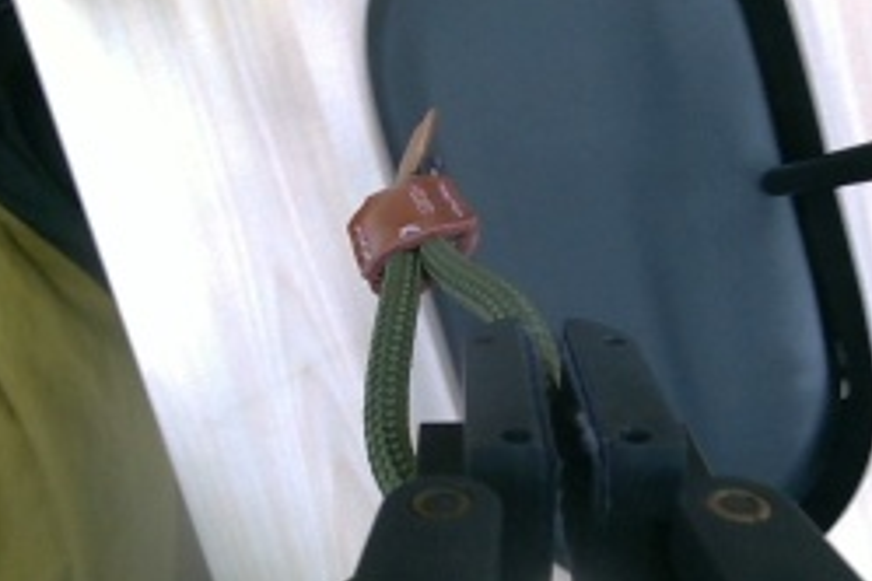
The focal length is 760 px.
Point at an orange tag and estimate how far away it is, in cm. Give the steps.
Position in the image: (418, 211)
Edge pixels: (356, 249), (466, 203)
Size in the image = sqrt((466 - 356)^2 + (249 - 203)^2) = 119 px
True size ≈ 2.5 cm
Depth = focal length * true size / size in the image = 760 * 2.5 / 119 = 16.0 cm
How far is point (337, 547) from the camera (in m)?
0.331
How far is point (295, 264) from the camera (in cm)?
31.5
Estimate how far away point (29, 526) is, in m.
0.367
